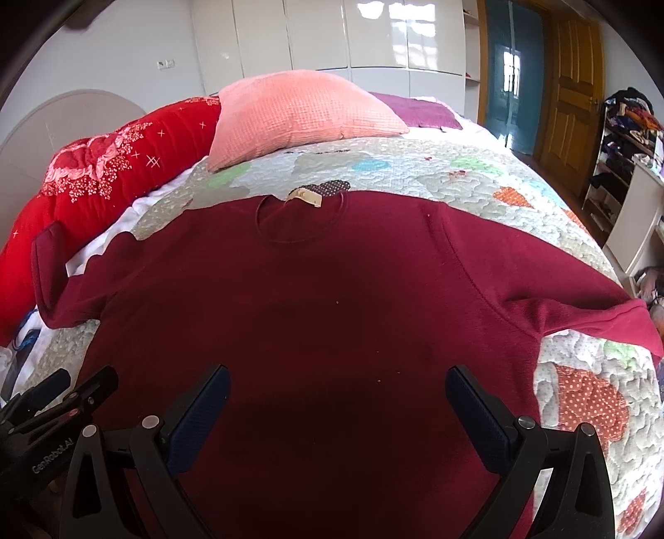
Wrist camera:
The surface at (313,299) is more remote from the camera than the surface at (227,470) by 7.6 cm.
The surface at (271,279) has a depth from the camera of 19.4 cm.
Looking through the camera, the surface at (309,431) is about 11.5 cm away.
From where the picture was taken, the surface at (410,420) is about 11.3 cm away.
